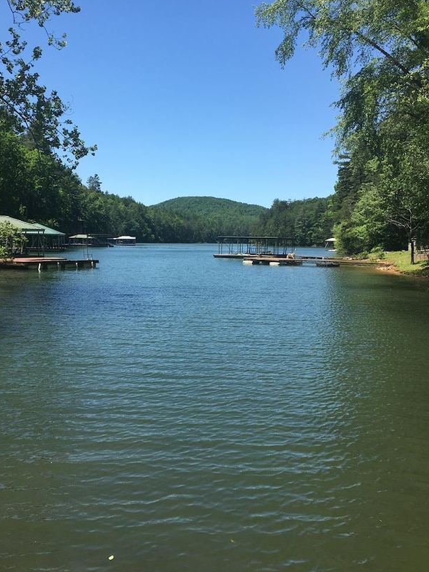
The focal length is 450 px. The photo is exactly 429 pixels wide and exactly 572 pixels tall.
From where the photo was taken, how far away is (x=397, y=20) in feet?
67.0

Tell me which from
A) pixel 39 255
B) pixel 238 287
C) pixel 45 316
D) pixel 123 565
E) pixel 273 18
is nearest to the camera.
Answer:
pixel 123 565

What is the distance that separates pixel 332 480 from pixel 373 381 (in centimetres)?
477

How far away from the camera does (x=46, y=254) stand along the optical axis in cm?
7954

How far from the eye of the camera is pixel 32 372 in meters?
10.3

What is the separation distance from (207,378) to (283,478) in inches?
173

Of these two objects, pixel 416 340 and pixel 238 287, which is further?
pixel 238 287

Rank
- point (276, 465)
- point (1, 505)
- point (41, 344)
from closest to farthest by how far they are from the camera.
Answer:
1. point (1, 505)
2. point (276, 465)
3. point (41, 344)

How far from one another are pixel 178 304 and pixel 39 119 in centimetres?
1111

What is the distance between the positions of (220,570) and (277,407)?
439cm

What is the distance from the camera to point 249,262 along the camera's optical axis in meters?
63.6

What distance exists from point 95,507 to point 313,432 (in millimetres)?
3648

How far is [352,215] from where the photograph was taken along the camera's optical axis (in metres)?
69.0

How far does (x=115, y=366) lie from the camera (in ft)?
35.7

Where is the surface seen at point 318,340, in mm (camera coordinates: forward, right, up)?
(14270, 3306, -1716)

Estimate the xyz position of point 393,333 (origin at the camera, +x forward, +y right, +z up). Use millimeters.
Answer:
(15334, 6076, -1626)

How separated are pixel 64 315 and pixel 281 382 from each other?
11.4 meters

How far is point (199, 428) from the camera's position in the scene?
7258 mm

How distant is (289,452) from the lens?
257 inches

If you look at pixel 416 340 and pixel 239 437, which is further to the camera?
pixel 416 340

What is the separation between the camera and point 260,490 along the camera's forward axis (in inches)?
214

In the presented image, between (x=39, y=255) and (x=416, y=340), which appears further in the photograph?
(x=39, y=255)

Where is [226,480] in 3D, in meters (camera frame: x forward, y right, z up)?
(5.68, 0.15, -2.45)
